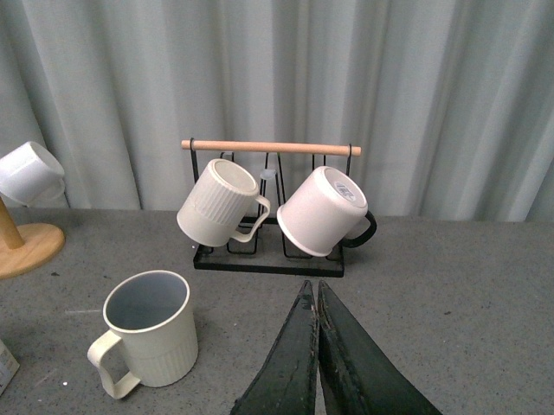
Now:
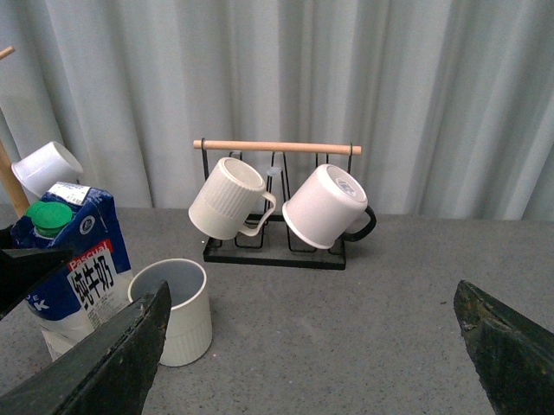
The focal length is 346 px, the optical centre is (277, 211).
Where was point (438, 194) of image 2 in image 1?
[439, 195]
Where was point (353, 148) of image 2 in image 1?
[352, 149]
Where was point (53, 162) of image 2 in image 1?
[30, 163]
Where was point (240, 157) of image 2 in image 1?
[231, 158]
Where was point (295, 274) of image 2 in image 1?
[291, 282]
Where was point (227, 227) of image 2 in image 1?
[217, 234]
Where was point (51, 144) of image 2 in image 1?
[28, 145]
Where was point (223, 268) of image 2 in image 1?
[215, 276]
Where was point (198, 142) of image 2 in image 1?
[187, 142]
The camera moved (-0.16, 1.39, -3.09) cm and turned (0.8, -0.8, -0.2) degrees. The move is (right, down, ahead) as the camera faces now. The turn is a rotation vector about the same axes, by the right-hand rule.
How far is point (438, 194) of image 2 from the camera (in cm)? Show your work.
Same point in image 1: (439, 195)
Lens distortion: small
With the camera's turn undone = (439, 195) rotated by (-0.8, 0.8, 0.2) degrees = (445, 200)
Parallax in x = 445 - 438 = 7 px, too small to triangulate
Depth by eye: about 70.4 cm
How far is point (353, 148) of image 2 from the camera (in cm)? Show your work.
Same point in image 1: (352, 149)
Lens distortion: small
With the camera's turn undone = (352, 149) rotated by (-0.8, 0.8, 0.2) degrees = (357, 154)
Parallax in y = 154 - 148 = 6 px, too small to triangulate
Depth by eye: about 49.7 cm
